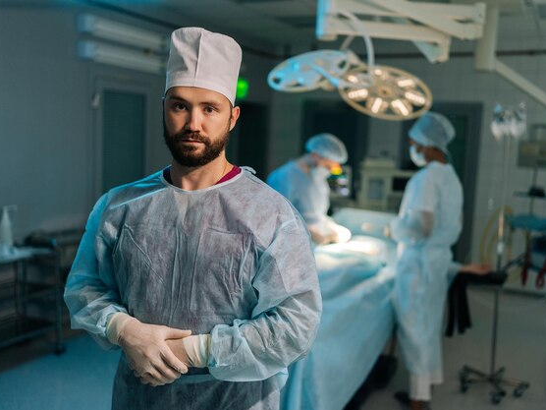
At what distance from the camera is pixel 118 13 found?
11.4 ft

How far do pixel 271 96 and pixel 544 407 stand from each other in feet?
12.8

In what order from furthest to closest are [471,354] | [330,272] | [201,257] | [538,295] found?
[538,295] > [471,354] > [330,272] > [201,257]

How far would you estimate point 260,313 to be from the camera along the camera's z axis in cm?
131

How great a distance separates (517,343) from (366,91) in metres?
2.11

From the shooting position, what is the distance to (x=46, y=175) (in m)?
3.22

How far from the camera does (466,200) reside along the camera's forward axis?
522cm

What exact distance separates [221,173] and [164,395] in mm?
533

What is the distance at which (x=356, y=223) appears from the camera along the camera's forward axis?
411cm

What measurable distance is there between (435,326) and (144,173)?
1616 millimetres

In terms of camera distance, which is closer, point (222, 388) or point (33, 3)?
point (222, 388)

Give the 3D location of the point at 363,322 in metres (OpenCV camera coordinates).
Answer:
(0.42, 0.54, 2.69)

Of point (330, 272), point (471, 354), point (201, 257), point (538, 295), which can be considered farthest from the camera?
point (538, 295)

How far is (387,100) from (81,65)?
1743 mm

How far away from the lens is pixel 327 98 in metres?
5.80

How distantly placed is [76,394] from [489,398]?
6.87 ft

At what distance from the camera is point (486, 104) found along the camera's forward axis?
16.8ft

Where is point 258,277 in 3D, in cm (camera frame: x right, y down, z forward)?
(-3, 16, 129)

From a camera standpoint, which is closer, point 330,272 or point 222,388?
point 222,388

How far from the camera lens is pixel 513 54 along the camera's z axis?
193 inches

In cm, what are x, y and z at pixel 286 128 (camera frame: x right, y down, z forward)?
(14, -79, 600)

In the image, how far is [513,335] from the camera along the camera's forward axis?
4092mm

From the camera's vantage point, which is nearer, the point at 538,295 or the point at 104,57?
the point at 104,57
